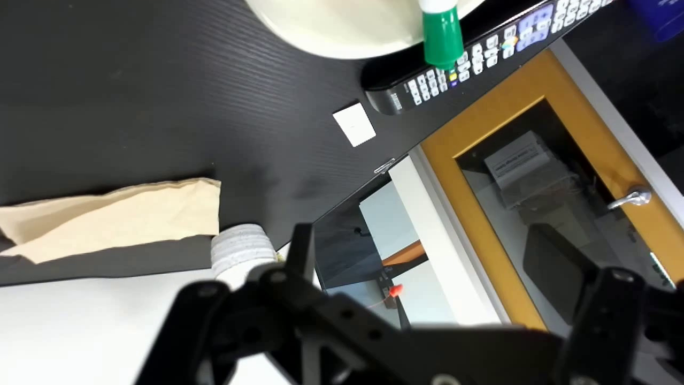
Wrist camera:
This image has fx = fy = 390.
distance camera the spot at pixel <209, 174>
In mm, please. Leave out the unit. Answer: 339
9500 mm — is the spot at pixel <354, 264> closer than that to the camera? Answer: yes
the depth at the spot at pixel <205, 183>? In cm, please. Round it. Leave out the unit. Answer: 33
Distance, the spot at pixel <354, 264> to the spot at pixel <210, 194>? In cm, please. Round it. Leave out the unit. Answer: 361
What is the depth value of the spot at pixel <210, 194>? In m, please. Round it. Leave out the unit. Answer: 0.35
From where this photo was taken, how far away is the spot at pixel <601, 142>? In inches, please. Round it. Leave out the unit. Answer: 80
